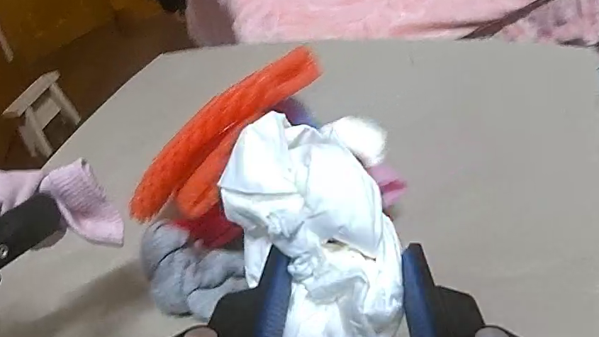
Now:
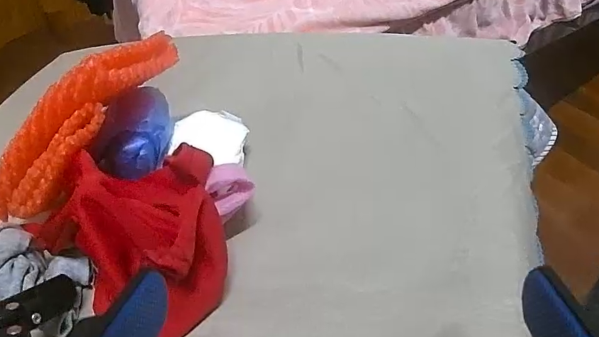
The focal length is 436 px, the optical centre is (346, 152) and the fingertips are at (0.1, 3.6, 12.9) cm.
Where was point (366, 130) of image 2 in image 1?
[484, 134]
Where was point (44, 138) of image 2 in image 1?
[206, 144]
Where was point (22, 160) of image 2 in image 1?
[180, 163]
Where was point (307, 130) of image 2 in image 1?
[433, 132]
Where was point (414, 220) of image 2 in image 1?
[537, 213]
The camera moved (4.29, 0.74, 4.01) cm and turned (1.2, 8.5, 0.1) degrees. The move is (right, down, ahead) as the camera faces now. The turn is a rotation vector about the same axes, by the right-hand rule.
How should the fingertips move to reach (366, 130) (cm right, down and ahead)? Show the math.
In image 1: (484, 134)
Lens distortion: too large to triangulate
Depth ≈ 28.8 cm
Right of the camera = (x - centre x) × depth / focal length = (366 - 346) × 28.8 / 436 = 1.3 cm
Down from the camera = (y - centre y) × depth / focal length = (130 - 152) × 28.8 / 436 = -1.5 cm
Offset = (right, down, depth) - fingertips = (1.3, -1.5, 28.8) - (0.1, 3.6, 12.9) = (1.2, -5.1, 15.9) cm
Between the fingers? no
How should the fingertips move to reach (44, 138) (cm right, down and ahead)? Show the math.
In image 1: (206, 144)
Lens distortion: too large to triangulate
Depth ≈ 17.7 cm
Right of the camera ≈ -14.9 cm
Down from the camera ≈ -0.7 cm
Offset = (right, down, depth) - fingertips = (-14.9, -0.7, 17.7) - (0.1, 3.6, 12.9) = (-15.0, -4.3, 4.8) cm
Between the fingers? no
